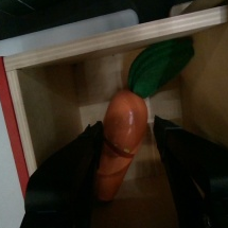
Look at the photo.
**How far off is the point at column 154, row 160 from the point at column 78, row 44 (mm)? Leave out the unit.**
124

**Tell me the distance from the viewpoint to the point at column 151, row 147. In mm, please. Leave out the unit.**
173

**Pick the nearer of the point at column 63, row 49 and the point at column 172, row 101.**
point at column 63, row 49

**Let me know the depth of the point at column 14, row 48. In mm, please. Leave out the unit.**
176

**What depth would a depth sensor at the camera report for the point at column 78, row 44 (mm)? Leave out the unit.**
85

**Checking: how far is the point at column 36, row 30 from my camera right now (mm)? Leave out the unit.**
176

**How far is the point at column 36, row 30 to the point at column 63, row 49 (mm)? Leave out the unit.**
113

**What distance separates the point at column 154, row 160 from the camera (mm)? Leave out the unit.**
174

